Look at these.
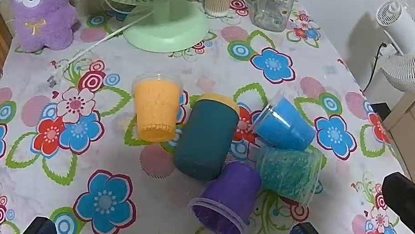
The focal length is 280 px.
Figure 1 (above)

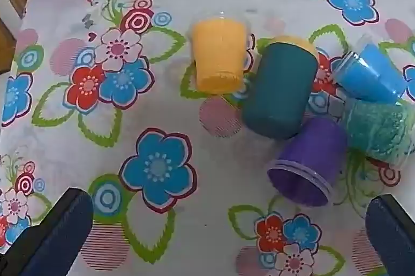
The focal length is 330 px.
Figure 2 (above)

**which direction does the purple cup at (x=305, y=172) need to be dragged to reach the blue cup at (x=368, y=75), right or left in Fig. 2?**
Right

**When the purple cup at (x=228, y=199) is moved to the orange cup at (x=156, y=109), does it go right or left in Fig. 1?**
Left

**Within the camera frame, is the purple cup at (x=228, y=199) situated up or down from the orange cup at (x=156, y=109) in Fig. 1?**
Down

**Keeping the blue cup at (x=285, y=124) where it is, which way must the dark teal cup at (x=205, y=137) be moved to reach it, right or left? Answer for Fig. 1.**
Right

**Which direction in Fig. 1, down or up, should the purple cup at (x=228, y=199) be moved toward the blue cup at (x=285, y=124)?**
Up

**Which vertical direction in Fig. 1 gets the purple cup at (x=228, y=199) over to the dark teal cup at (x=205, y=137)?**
Up

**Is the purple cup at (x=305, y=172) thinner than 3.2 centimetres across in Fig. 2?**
Nope

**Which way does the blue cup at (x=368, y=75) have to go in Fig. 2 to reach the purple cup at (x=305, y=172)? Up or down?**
Down

